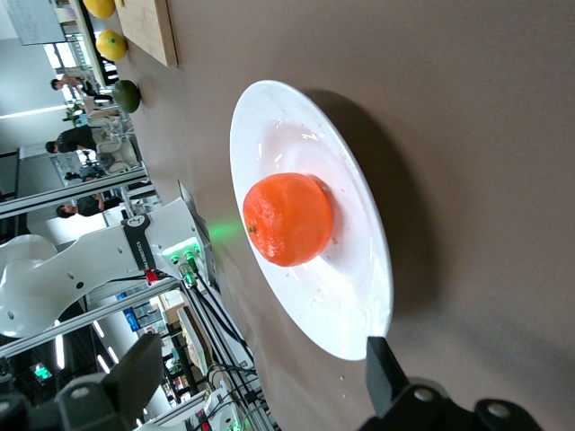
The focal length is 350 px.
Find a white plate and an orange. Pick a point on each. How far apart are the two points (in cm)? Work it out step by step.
White plate: at (336, 295), depth ≈ 28.8 cm
Orange: at (288, 215), depth ≈ 23.9 cm
Offset across the image ≈ 7.7 cm
Depth offset = 28.8 - 23.9 = 4.9 cm
Straight-line distance = sqrt(offset across the image^2 + depth offset^2) = sqrt(7.7^2 + 4.9^2) = 9.1 cm
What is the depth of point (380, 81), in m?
0.190
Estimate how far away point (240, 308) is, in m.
0.679
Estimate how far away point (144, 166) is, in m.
1.296
